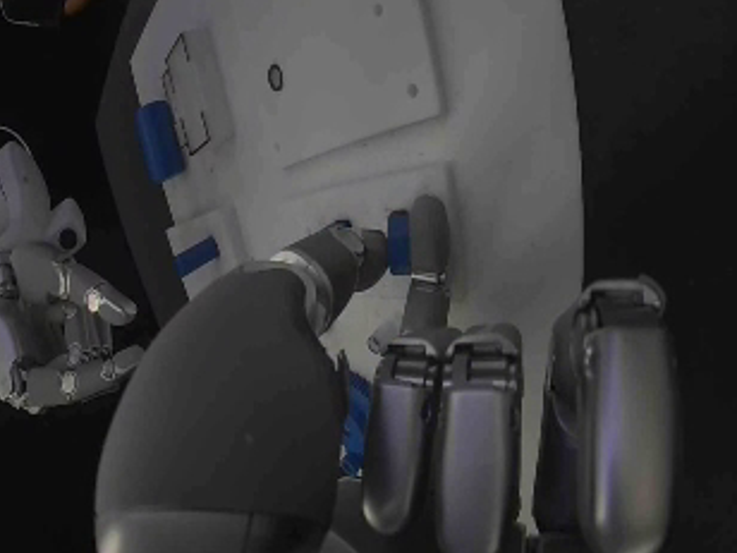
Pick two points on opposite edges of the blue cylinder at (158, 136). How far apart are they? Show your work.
Actual size ~ 6.0 cm
Edges: (150, 105), (169, 179)
Apparent size = sqrt((169 - 150)**2 + (179 - 105)**2) = 76 px
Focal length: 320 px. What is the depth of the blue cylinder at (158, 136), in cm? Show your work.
Depth = focal length * actual size / apparent size = 320 * 6.0 / 76 = 25.3 cm
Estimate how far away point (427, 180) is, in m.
0.131
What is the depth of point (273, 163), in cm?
19.8
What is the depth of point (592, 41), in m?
0.083
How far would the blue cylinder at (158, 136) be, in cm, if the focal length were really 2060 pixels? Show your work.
Depth = focal length * actual size / apparent size = 2060 * 6.0 / 76 = 162.6 cm
